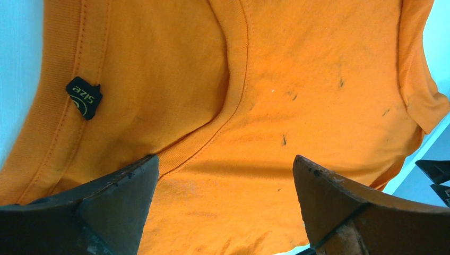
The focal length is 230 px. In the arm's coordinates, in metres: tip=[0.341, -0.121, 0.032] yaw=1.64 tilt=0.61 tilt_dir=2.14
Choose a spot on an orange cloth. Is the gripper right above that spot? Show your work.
Orange cloth: pixel (297, 69)
Where the gripper would land: (207, 142)
Offset right in the picture ≈ 0.081 m
Offset up in the picture ≈ 0.039 m
Picture right, in the arm's axes = (cos(yaw), sin(yaw)) = (cos(1.64), sin(1.64)) = (-0.069, 0.998)
Picture up, in the arm's axes = (-sin(yaw), cos(yaw)) = (-0.998, -0.069)
Move = offset right · picture right + offset up · picture up = 0.081 · (-0.069, 0.998) + 0.039 · (-0.998, -0.069) = (-0.045, 0.078) m
New position = tip + move = (0.341, -0.121) + (-0.045, 0.078) = (0.296, -0.043) m
Length of the move = √((-0.045)² + 0.078²) = 0.090 m
Lined up (within 0.02 m)? 0.090 ≥ 0.02, so no
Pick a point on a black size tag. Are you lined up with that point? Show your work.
Black size tag: pixel (85, 96)
Where the gripper would land: (207, 142)
Offset right in the picture ≈ -0.064 m
Offset up in the picture ≈ 0.052 m
Picture right, in the arm's axes = (cos(yaw), sin(yaw)) = (cos(1.64), sin(1.64)) = (-0.069, 0.998)
Picture up, in the arm's axes = (-sin(yaw), cos(yaw)) = (-0.998, -0.069)
Move = offset right · picture right + offset up · picture up = -0.064 · (-0.069, 0.998) + 0.052 · (-0.998, -0.069) = (-0.047, -0.067) m
New position = tip + move = (0.341, -0.121) + (-0.047, -0.067) = (0.294, -0.188) m
Length of the move = √((-0.047)² + (-0.067)²) = 0.082 m
Lined up (within 0.02 m)? 0.082 ≥ 0.02, so no
